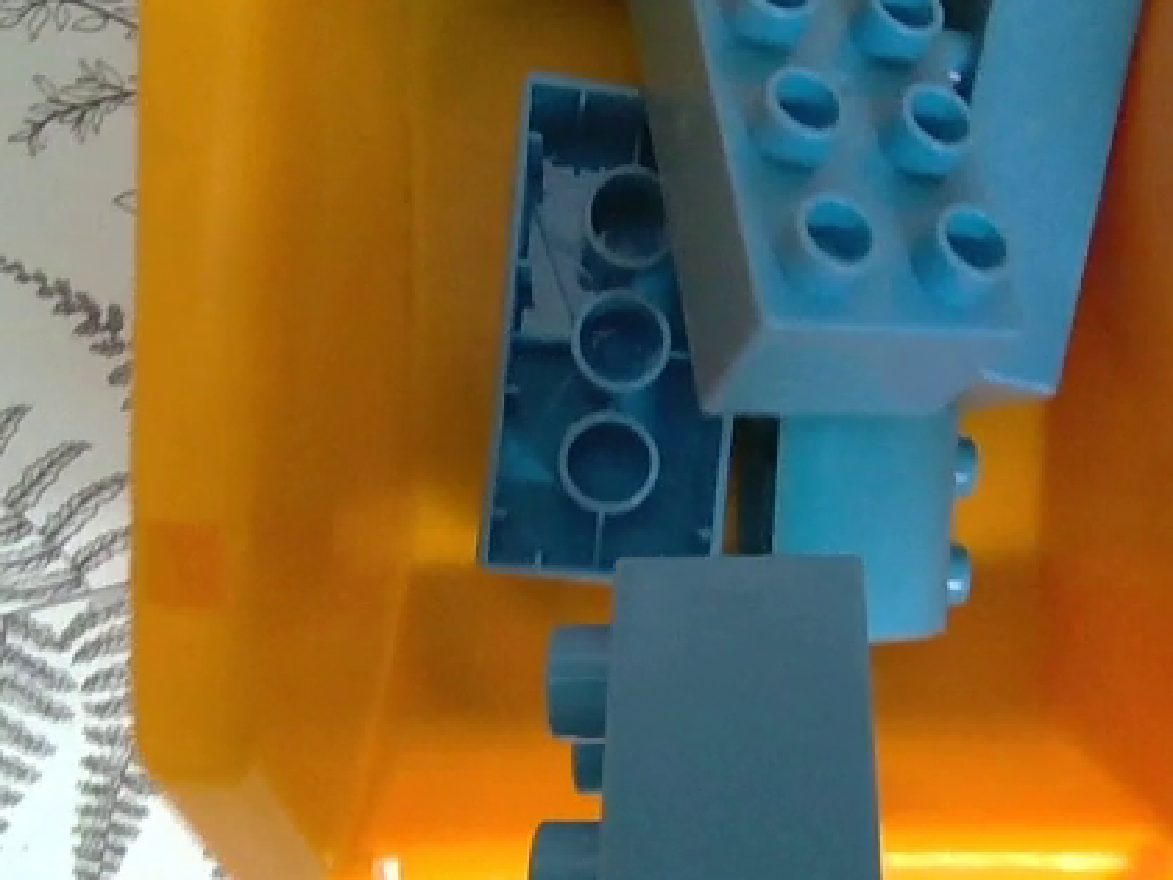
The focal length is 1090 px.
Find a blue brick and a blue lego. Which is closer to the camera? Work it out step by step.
Blue brick: at (842, 249), depth ≈ 11.5 cm
Blue lego: at (608, 455), depth ≈ 14.2 cm
Compare the depths: 11.5 < 14.2
Answer: blue brick
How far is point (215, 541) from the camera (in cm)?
8.8
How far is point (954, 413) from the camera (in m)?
0.141
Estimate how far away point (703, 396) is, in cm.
12.4
